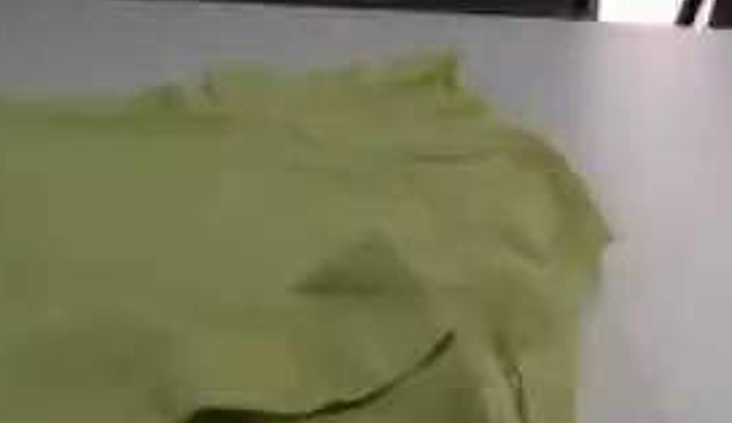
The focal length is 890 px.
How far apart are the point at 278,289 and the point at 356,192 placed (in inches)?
3.23

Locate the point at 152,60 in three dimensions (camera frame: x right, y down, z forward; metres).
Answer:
(-0.131, -0.092, 0.591)

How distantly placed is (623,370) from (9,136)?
0.346 meters

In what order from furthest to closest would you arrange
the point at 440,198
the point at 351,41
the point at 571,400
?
the point at 351,41, the point at 440,198, the point at 571,400

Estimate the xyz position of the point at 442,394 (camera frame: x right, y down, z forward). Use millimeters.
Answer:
(24, 58, 277)

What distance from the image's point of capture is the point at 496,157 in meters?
0.434

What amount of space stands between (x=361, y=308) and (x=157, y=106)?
0.774ft

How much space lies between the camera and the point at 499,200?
39.2 cm

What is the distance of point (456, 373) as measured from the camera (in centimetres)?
28.3

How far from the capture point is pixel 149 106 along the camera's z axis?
511mm

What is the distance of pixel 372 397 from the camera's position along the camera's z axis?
0.938ft

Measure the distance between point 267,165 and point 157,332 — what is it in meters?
0.145

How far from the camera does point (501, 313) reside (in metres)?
0.315

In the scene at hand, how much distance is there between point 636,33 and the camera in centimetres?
59.6

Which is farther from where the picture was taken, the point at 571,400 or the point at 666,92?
the point at 666,92

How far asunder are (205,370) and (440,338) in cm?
7.7

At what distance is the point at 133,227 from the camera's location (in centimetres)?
40.0

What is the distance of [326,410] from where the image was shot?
0.933 feet

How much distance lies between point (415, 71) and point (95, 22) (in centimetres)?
25.9

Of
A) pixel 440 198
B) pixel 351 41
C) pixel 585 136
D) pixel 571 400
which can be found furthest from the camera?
pixel 351 41

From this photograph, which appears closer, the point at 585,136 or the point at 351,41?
the point at 585,136

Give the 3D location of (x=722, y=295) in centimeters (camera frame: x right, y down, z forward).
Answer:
(13.7, 3.2, 32.7)

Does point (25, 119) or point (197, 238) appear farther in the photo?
point (25, 119)
